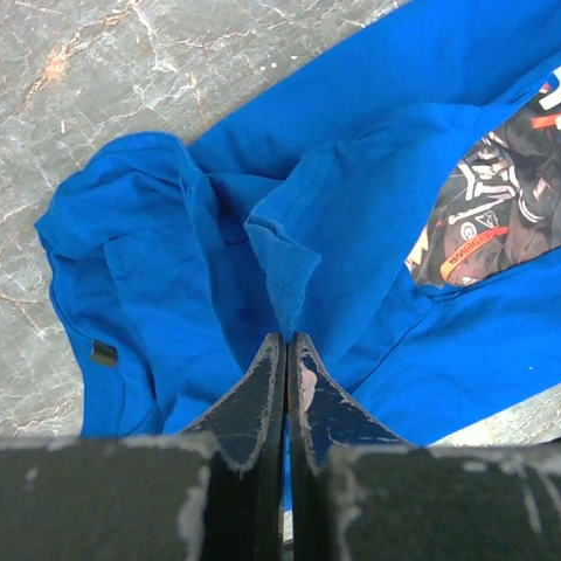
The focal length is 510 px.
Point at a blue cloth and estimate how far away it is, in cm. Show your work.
Location: (233, 239)
Opposite edges: (347, 40), (515, 402)
Size in pixels = sqrt((515 - 347)^2 + (402 - 40)^2) = 399 px
True size: about 25.6 cm
Distance = focal length * true size / size in pixels = 510 * 25.6 / 399 = 32.7 cm
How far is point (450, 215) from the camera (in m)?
0.325
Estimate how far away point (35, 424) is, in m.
0.315
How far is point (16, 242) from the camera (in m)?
0.310
